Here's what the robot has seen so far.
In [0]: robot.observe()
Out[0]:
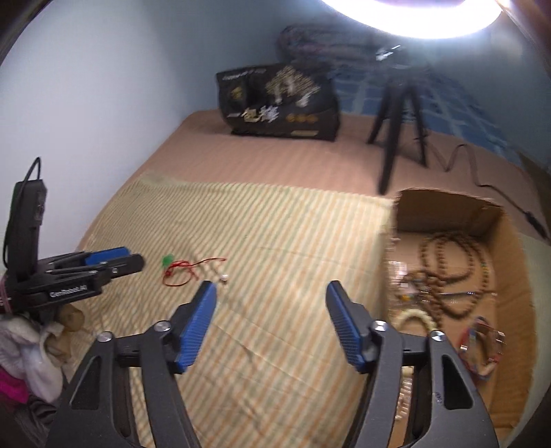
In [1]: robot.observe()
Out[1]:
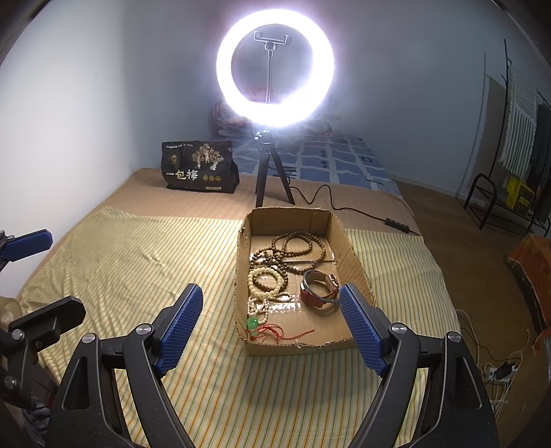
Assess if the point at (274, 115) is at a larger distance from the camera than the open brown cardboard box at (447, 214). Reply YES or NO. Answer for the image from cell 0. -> YES
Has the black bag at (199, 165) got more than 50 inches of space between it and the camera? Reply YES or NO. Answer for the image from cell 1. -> NO
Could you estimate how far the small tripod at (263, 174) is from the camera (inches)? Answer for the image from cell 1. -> 18.5 inches
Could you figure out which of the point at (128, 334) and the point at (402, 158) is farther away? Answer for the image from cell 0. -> the point at (402, 158)
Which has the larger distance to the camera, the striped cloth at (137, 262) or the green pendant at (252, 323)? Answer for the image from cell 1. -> the striped cloth
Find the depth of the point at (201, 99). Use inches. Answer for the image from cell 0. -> 22.4 inches
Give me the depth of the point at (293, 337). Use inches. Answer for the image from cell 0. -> 7.0 inches
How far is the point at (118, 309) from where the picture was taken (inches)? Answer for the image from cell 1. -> 10.7 inches
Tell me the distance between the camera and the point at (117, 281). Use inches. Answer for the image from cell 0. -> 10.2 inches
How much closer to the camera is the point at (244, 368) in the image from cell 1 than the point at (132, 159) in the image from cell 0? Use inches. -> 8.6 inches
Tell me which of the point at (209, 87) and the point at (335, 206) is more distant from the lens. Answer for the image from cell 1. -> the point at (209, 87)
